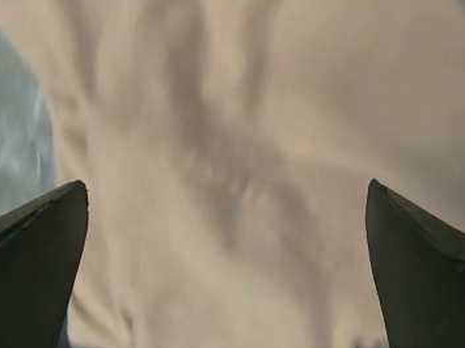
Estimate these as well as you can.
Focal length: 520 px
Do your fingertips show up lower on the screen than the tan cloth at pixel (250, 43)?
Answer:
yes
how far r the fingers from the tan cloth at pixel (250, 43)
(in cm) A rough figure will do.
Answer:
10
